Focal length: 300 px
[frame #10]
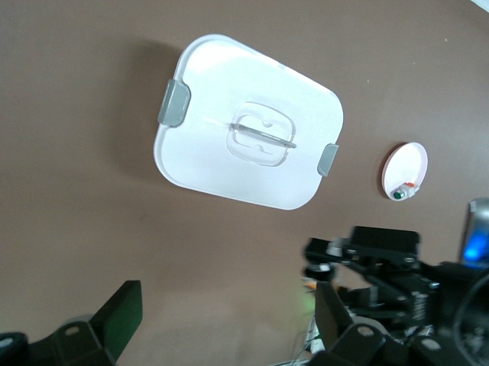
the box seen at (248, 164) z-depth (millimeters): 510
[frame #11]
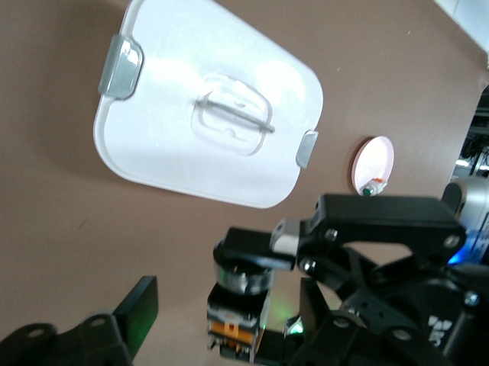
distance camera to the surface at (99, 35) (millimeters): 427
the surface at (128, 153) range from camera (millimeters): 346
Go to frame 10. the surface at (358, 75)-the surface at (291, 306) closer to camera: surface at (358, 75)
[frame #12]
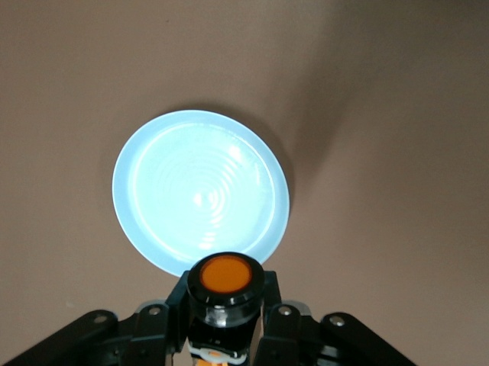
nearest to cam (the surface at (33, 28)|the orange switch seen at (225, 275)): orange switch seen at (225, 275)
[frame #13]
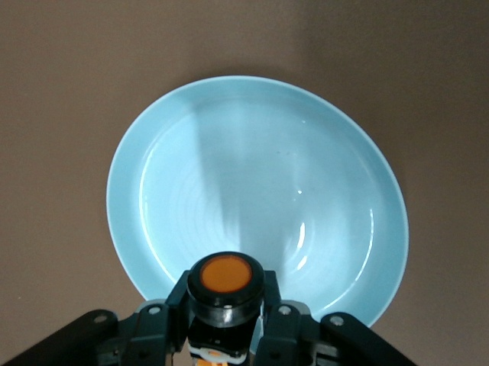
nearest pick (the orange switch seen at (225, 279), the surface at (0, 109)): orange switch seen at (225, 279)
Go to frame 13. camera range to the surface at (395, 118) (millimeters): 153
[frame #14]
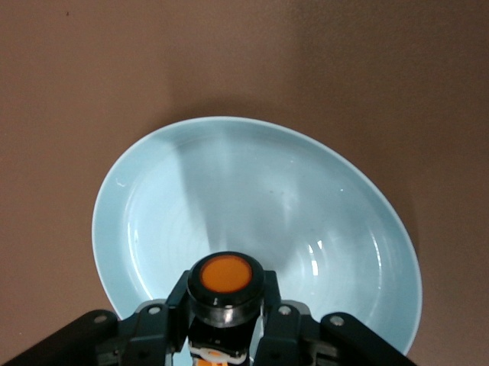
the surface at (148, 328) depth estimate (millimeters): 103
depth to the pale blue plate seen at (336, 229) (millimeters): 150
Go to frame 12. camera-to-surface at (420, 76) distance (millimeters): 261
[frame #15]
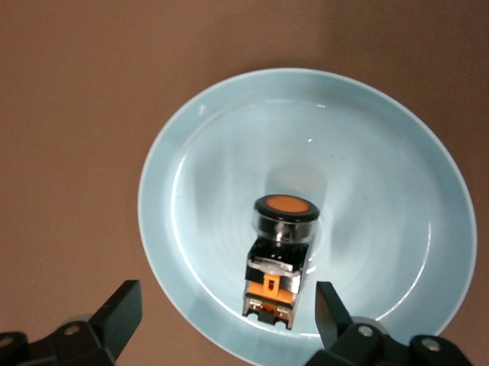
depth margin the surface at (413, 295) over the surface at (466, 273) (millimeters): 21
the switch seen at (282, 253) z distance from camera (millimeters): 154
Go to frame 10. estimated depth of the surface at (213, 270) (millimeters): 736
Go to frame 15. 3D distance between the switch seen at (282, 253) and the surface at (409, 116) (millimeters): 88
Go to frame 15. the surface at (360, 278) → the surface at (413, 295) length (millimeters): 28
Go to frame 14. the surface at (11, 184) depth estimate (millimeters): 221
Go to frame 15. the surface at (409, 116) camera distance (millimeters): 131
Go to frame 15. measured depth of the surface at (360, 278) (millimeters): 172
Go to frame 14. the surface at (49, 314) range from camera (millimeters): 261
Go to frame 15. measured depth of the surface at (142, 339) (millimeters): 257
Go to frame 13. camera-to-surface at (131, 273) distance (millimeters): 211
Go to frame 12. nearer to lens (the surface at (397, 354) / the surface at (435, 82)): surface at (397, 354)
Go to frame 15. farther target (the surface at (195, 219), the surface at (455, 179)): surface at (195, 219)
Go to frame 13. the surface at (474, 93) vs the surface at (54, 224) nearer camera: surface at (474, 93)
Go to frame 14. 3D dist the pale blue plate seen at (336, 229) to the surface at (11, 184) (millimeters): 235
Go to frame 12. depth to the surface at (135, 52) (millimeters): 286
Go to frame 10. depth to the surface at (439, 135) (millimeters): 945
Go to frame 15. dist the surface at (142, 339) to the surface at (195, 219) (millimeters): 139
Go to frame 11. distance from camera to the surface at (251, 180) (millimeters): 463
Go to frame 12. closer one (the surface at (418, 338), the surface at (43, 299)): surface at (418, 338)
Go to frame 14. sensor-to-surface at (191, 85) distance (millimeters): 154
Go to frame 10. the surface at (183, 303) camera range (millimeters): 731
